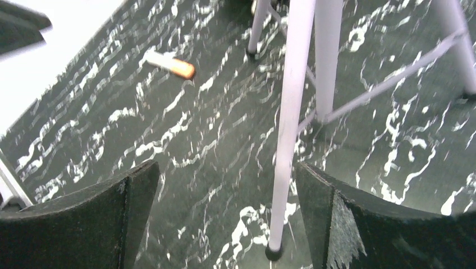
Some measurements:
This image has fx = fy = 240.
Query: how far the orange marker from gripper fingers
Answer in cm. Roughly is fine. Answer in JSON.
Result: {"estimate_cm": 34}
